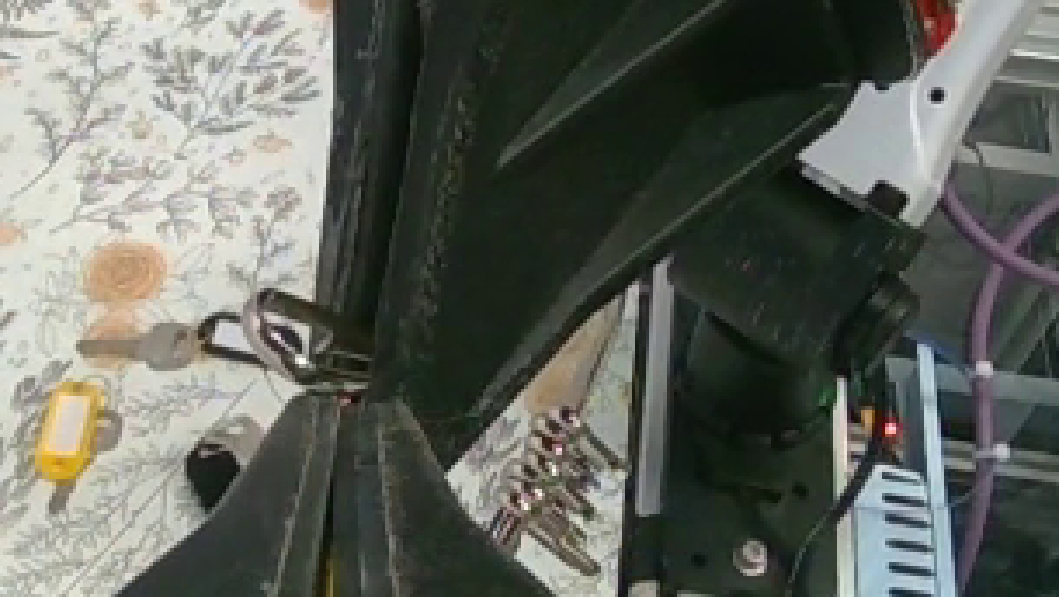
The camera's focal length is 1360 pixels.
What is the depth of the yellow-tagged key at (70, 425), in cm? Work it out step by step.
Physical size ≈ 4.7 cm
Opposite edges: (56, 480), (83, 379)
Size in the image = √((83 − 56)² + (480 − 379)²) = 105 px
Depth = focal length × physical size ÷ size in the image = 1360 × 4.7 ÷ 105 = 60.9 cm
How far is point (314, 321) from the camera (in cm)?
16.1
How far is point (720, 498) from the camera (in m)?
0.56
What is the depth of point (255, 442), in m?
0.59
